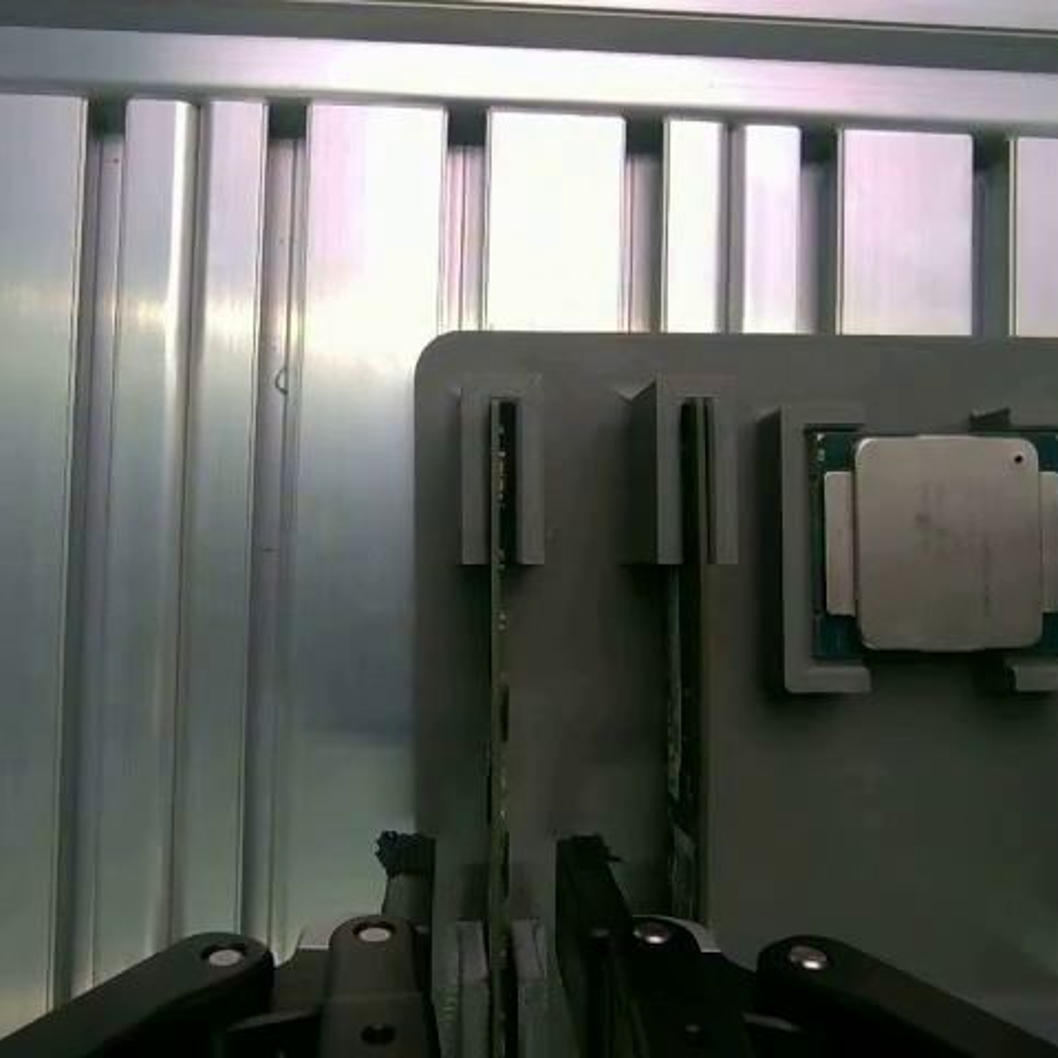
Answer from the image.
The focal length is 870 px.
The real width of the square silver processor chip seen at [942, 541] is roughly 0.038 metres.
The camera is separated from the square silver processor chip seen at [942, 541] by 0.171 metres.
Looking through the camera, the ribbed aluminium table seen at [82, 549] is about 0.188 metres away.
The picture puts the grey holder seen at [587, 730] at a depth of 0.181 metres.
